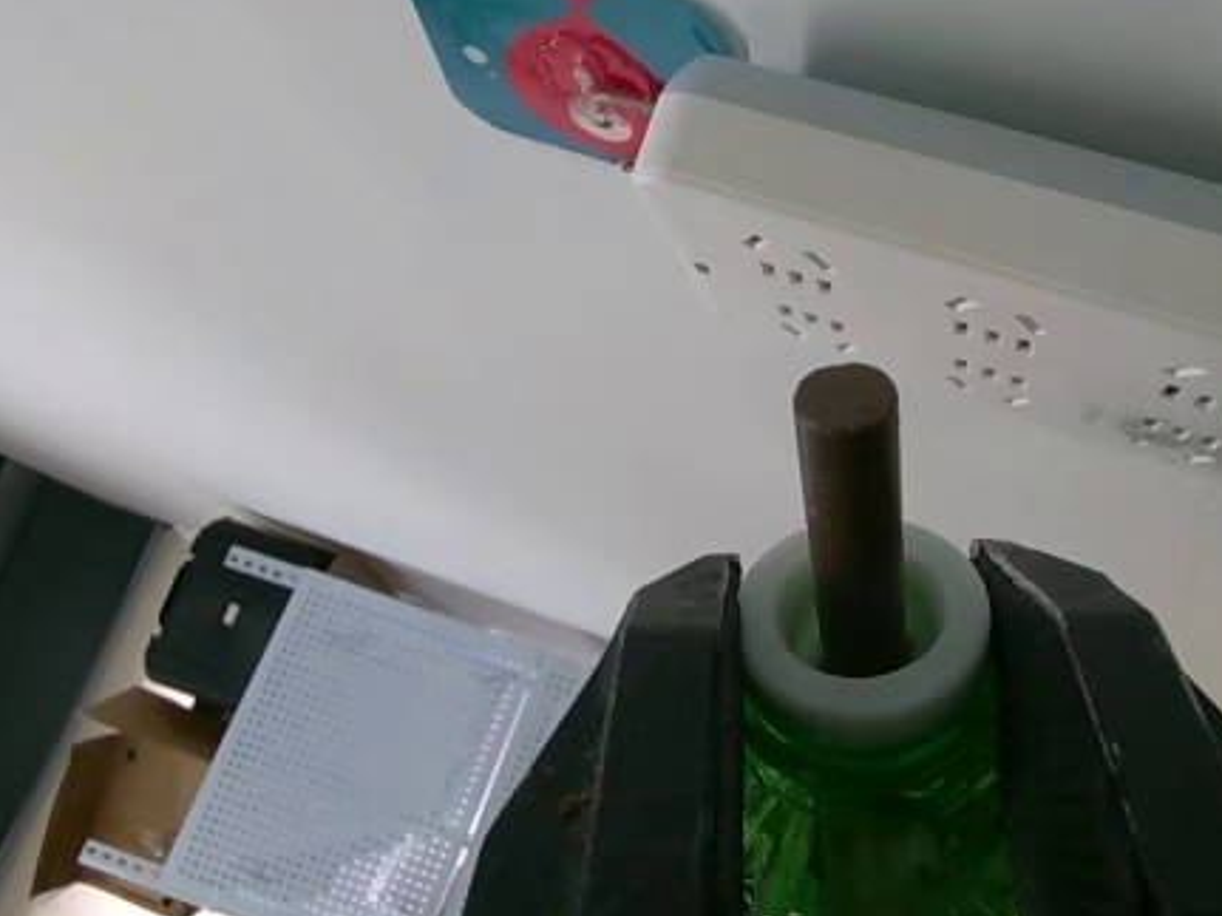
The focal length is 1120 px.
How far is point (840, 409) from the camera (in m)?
0.079
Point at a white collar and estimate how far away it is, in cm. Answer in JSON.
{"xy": [866, 704], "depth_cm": 8.4}
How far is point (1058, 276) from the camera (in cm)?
17.3
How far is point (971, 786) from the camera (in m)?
0.087
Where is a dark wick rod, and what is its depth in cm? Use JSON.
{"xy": [846, 486], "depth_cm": 8.1}
